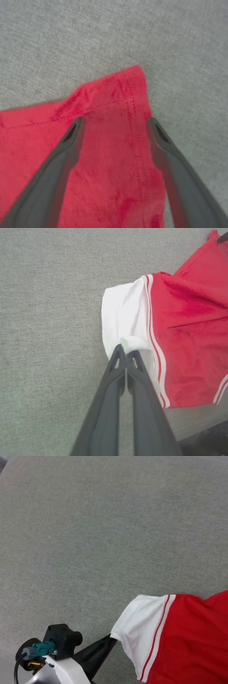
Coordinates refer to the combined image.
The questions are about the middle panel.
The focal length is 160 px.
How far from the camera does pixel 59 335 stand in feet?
0.603

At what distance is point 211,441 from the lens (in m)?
0.457

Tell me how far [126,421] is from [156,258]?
0.803ft

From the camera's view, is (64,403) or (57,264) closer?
(64,403)

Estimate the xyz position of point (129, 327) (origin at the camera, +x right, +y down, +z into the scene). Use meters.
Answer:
(0.017, -0.016, 0.173)

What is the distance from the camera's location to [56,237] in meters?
0.227

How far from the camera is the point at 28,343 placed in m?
0.176

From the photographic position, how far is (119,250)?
0.237 m

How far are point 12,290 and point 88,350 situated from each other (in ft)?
0.371

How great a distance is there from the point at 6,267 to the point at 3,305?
0.052 metres

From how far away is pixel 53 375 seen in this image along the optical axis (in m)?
0.174

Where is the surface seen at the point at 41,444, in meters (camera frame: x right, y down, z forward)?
(-0.070, 0.100, 0.160)

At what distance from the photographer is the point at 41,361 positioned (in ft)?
0.573

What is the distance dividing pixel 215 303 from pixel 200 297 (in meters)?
0.028

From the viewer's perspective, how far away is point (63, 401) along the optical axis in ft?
0.561

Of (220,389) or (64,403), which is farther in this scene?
(220,389)

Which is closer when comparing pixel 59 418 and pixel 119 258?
pixel 59 418
